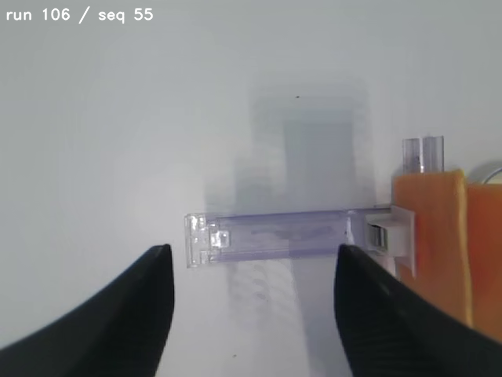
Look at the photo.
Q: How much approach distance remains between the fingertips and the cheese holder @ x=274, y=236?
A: 146 mm
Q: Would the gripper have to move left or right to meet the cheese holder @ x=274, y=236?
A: Right
